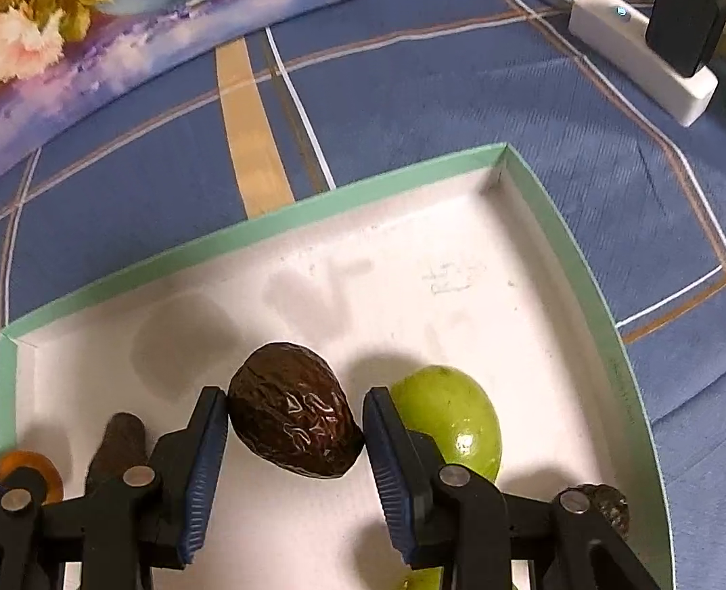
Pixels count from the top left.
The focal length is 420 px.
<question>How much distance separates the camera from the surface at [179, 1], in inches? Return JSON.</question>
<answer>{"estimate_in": 9}</answer>
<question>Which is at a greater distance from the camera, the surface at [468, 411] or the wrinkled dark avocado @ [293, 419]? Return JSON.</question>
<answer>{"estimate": "surface at [468, 411]"}</answer>
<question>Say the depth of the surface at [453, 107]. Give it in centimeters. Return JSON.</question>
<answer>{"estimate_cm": 21}</answer>
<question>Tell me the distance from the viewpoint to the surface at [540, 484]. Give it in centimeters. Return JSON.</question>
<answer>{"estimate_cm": 14}</answer>
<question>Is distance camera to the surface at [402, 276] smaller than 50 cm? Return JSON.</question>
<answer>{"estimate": true}</answer>
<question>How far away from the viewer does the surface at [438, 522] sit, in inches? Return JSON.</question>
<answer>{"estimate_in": 3}</answer>
